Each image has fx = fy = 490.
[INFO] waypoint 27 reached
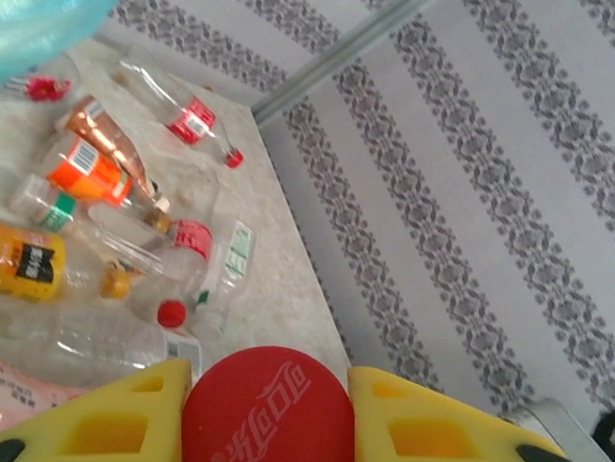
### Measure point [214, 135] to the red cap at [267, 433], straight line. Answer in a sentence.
Point [214, 135] and the red cap at [267, 433] sit about 702 millimeters from each other.

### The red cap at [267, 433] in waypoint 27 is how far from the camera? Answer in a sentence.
The picture puts the red cap at [267, 433] in waypoint 27 at a depth of 79 millimeters.

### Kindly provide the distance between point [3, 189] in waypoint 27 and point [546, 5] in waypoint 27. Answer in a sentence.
The vector from point [3, 189] in waypoint 27 to point [546, 5] in waypoint 27 has a length of 828 millimeters.

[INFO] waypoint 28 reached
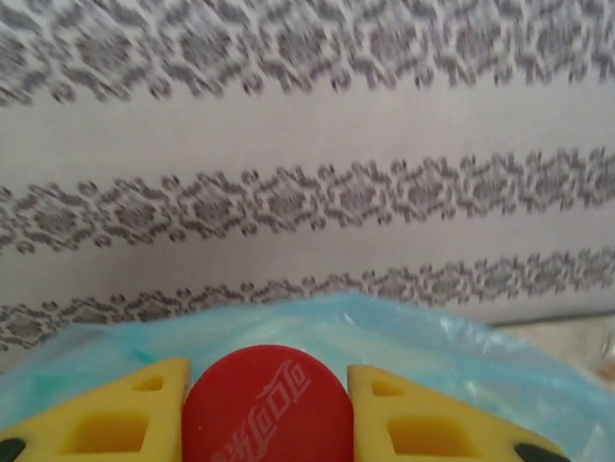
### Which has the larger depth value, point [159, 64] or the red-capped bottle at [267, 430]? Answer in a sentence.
Comparing how far point [159, 64] and the red-capped bottle at [267, 430] are from the camera, the farther is point [159, 64].

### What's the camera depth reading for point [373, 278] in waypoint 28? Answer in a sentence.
The depth of point [373, 278] in waypoint 28 is 490 millimeters.

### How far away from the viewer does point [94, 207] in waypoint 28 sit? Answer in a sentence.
Seen from the camera, point [94, 207] in waypoint 28 lies at a depth of 353 millimeters.

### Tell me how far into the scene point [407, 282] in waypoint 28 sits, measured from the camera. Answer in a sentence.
Point [407, 282] in waypoint 28 has a depth from the camera of 505 millimeters.

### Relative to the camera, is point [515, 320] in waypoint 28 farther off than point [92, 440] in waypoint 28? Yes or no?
Yes.

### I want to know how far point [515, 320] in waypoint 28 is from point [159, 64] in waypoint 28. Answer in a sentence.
The vector from point [515, 320] in waypoint 28 to point [159, 64] in waypoint 28 has a length of 497 millimeters.

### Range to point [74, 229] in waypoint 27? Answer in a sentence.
Point [74, 229] in waypoint 27 lies at roughly 454 millimeters from the camera.

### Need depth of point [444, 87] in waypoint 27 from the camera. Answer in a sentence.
The depth of point [444, 87] in waypoint 27 is 872 millimeters.

